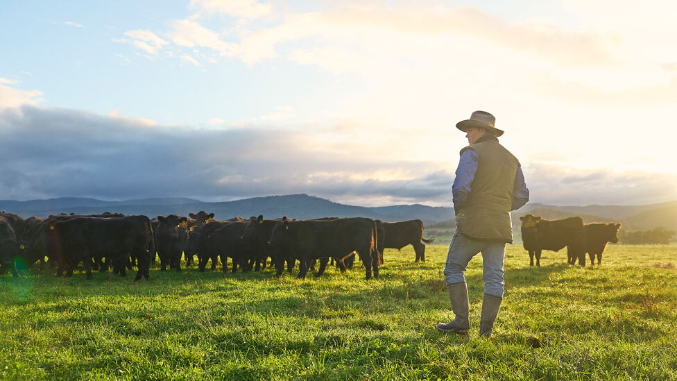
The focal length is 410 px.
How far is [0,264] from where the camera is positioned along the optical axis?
1451 centimetres

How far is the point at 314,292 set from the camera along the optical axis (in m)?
10.1

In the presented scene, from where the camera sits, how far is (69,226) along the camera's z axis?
1388 centimetres

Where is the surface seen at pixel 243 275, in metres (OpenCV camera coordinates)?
(-3.42, 3.06, 14.55)

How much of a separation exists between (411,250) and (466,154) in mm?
37425

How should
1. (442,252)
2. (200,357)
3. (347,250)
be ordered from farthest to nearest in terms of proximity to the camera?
(442,252) → (347,250) → (200,357)

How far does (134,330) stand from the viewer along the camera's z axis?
245 inches

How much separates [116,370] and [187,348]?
802 millimetres

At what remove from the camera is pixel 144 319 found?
22.4 feet

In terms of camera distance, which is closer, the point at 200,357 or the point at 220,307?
the point at 200,357

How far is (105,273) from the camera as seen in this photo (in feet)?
49.3

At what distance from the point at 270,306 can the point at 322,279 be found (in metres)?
5.38

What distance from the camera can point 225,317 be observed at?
266 inches

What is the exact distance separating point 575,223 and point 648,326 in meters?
16.1

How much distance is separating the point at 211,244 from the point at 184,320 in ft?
35.9

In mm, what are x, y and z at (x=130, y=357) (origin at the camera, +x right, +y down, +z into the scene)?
(-2516, 2024, 4914)

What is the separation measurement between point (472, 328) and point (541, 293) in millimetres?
5247

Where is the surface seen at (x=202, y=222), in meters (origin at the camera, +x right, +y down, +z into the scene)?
(-7.26, 1.70, 21.61)

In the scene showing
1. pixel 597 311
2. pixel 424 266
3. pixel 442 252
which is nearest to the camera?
pixel 597 311

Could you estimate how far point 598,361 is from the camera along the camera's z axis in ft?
15.0

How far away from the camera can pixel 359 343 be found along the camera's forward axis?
17.2ft

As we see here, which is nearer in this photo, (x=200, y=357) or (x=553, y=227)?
(x=200, y=357)

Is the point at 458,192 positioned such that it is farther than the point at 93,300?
No
